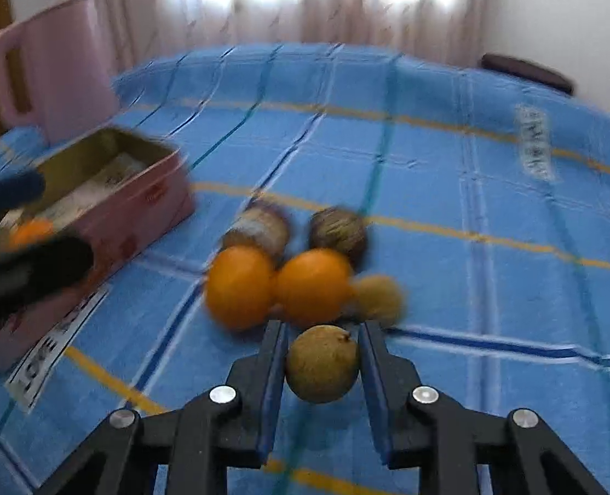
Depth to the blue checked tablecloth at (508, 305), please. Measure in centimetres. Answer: 15.4 centimetres
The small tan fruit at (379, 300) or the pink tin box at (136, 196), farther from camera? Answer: the pink tin box
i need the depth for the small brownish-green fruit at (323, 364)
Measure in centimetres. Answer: 10.5 centimetres
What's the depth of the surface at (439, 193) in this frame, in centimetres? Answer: 23.1 centimetres
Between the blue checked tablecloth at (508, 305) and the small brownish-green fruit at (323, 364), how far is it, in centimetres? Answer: 11.4 centimetres
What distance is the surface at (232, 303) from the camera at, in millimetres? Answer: 144 millimetres
